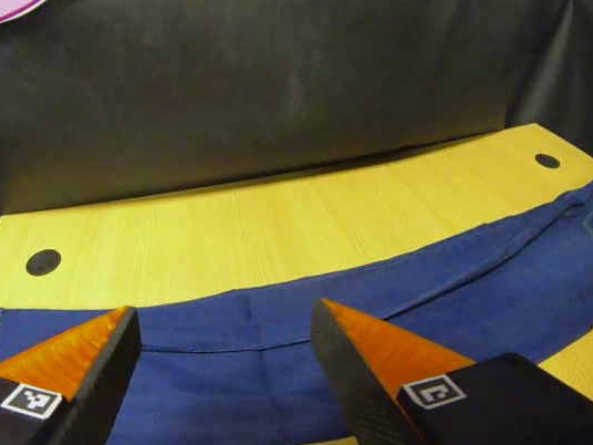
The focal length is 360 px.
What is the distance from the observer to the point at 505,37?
503mm

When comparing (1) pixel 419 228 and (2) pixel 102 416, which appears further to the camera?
(1) pixel 419 228

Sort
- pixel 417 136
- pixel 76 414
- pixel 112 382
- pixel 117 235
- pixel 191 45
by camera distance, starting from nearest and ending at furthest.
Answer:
pixel 76 414 → pixel 112 382 → pixel 191 45 → pixel 117 235 → pixel 417 136

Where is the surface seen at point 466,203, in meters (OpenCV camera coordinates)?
(0.261, -0.022, 0.500)

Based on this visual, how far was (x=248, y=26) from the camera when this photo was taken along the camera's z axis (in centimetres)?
36.0

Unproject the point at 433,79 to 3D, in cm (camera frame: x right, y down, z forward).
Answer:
(23.9, -25.2, 51.5)

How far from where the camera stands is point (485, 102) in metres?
0.602

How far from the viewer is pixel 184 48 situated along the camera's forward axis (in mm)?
353

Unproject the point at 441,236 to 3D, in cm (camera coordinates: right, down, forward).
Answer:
(19.5, 2.7, 44.8)

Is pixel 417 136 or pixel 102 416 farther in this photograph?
pixel 417 136

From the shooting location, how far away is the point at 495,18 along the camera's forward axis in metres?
0.466

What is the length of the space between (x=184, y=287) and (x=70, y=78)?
31.9 centimetres

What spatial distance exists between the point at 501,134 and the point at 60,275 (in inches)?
33.69

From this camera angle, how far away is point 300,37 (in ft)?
1.288

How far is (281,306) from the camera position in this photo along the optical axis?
0.366m

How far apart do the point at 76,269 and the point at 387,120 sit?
0.528 meters

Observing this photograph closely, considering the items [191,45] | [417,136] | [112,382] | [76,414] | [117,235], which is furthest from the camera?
[417,136]

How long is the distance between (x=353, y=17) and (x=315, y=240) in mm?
339

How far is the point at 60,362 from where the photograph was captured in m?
0.090

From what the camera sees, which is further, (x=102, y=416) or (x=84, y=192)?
(x=84, y=192)

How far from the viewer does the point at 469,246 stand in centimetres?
42.0

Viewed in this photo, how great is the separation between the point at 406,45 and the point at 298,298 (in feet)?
1.388

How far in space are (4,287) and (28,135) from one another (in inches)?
9.62
